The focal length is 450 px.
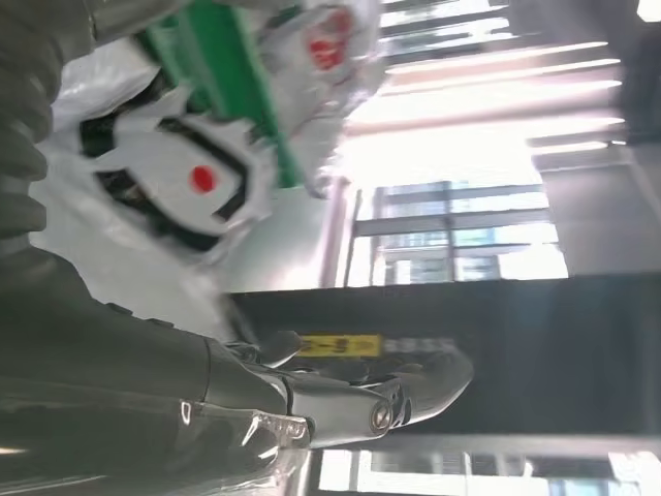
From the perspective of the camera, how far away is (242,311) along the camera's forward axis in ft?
1.381

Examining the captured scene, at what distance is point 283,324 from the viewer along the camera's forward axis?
399mm

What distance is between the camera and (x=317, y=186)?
0.584 metres

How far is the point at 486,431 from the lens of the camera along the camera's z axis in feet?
0.983

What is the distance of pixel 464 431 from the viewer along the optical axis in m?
0.303
